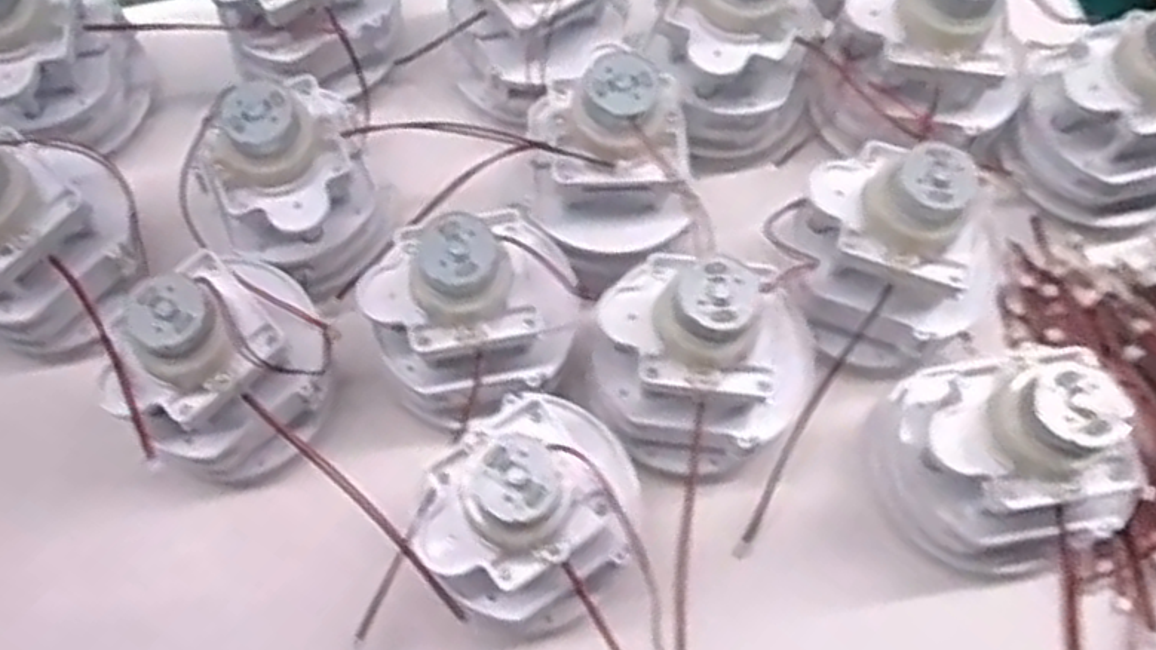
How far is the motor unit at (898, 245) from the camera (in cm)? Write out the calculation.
Edge pixels: (876, 141), (876, 376)
Actual span ≈ 7.8 cm
Span in pixels = 376 − 141 = 235 px
Focal length ≈ 1020 px
Distance = focal length × actual span / span in pixels = 1020 × 7.8 / 235 = 33.9 cm
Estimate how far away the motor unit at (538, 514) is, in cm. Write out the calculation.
Edge pixels: (611, 430), (454, 595)
Actual span ≈ 6.9 cm
Span in pixels = √((611 − 454)² + (595 − 430)²) = 228 px
Distance = focal length × actual span / span in pixels = 1020 × 6.9 / 228 = 30.9 cm
